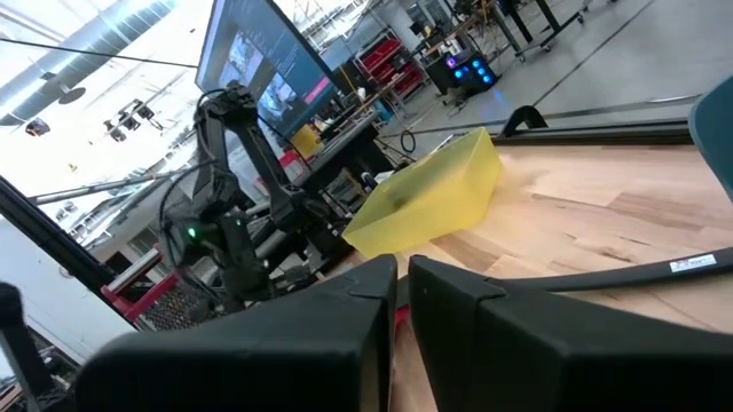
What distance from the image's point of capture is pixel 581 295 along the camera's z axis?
297 mm

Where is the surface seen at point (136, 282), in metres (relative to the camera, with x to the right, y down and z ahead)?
(-0.376, 0.122, 0.604)

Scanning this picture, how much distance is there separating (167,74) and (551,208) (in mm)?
4071

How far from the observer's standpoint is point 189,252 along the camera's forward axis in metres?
0.518

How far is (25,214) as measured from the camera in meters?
0.637

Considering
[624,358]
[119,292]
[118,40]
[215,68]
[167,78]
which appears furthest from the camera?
[167,78]

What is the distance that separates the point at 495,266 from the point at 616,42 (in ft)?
12.132

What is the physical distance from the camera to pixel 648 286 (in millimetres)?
268

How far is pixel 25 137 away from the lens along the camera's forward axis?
325.5cm

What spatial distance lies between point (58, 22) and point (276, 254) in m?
3.416

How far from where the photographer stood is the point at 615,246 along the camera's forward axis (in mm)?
319

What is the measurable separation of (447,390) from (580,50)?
14.256ft

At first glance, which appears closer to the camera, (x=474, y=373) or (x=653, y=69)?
(x=474, y=373)

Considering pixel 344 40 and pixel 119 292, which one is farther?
pixel 344 40

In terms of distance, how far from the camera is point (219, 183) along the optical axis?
0.593 meters

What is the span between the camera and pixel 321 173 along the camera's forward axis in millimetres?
1181

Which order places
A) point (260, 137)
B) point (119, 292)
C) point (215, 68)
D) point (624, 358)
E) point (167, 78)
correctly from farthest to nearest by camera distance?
point (167, 78) > point (215, 68) > point (260, 137) > point (119, 292) > point (624, 358)

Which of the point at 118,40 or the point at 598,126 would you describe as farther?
the point at 118,40

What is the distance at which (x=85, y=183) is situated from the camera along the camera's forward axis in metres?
3.520

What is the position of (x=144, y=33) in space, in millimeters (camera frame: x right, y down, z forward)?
(-1985, -1559, 3296)

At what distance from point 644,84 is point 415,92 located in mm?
2830

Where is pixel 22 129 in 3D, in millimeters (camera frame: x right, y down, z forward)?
(-3021, -684, 3234)

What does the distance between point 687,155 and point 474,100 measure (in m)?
4.684
